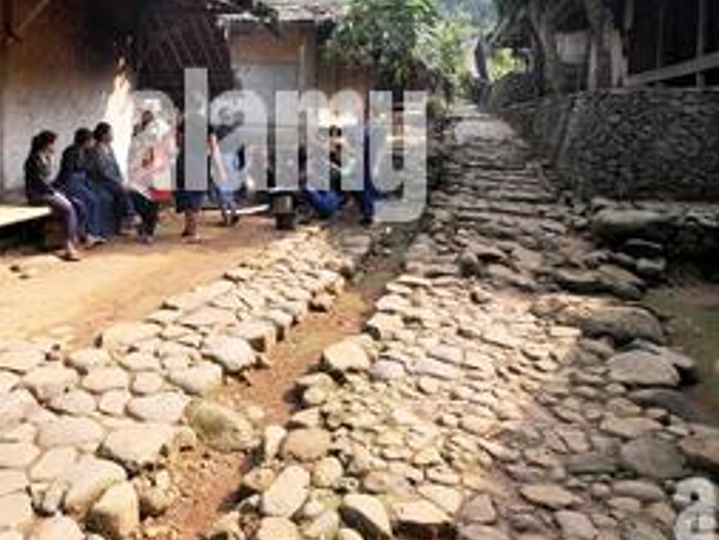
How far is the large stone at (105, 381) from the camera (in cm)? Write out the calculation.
Endpoints: (80, 384), (129, 375)
Real span: about 31.8 cm
Span in pixels = sqrt((129 - 80)^2 + (384 - 375)^2) = 50 px
Focal length: about 690 px
Depth = focal length * real span / span in pixels = 690 * 31.8 / 50 = 438.8 cm
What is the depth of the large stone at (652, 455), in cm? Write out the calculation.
Endpoints: (618, 450), (685, 465)
Real span: about 37.5 cm
Span in pixels = sqrt((685 - 618)^2 + (465 - 450)^2) = 69 px
Depth = focal length * real span / span in pixels = 690 * 37.5 / 69 = 375.0 cm
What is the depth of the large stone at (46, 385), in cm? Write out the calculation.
Endpoints: (33, 395), (73, 369)
Real span: about 29.8 cm
Span in pixels = sqrt((73 - 33)^2 + (395 - 369)^2) = 48 px
Depth = focal length * real span / span in pixels = 690 * 29.8 / 48 = 428.4 cm
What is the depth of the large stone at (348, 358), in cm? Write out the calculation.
Endpoints: (319, 358), (371, 358)
Real span: about 37.5 cm
Span in pixels = 371 - 319 = 52 px
Depth = focal length * real span / span in pixels = 690 * 37.5 / 52 = 497.6 cm
